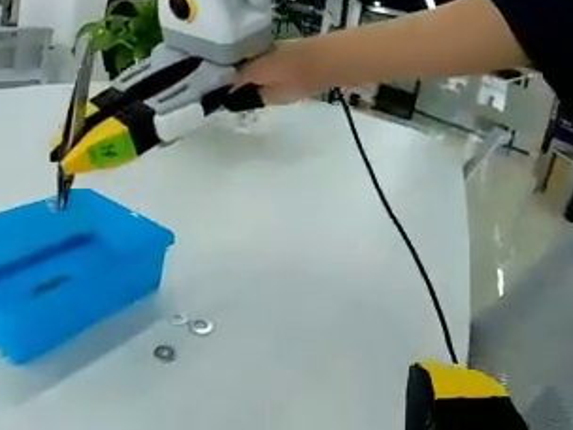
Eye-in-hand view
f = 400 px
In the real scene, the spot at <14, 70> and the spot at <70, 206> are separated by 2495 mm, point to point.
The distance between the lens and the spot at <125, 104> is 258 mm.
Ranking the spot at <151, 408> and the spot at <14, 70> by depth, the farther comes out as the spot at <14, 70>.
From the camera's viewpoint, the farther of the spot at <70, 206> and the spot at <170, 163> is the spot at <170, 163>.
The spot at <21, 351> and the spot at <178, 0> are 259 mm apart.
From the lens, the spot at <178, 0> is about 236 mm away.
